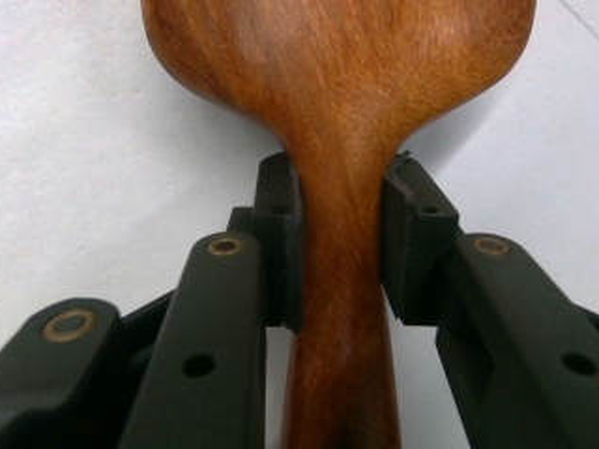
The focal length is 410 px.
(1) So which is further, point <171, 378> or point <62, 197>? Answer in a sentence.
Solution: Point <62, 197> is further.
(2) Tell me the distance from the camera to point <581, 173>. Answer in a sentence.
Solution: It's roughly 0.117 metres from the lens.
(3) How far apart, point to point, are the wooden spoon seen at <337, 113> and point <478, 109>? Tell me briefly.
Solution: approx 0.057 metres
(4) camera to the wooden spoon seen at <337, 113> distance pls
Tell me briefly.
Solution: Around 0.082 metres.
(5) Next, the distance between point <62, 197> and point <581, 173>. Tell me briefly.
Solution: Roughly 0.147 metres.
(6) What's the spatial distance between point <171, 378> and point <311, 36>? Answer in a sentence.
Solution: They're about 0.064 metres apart.
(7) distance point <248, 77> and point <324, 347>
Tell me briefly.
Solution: About 0.057 metres, straight-line.
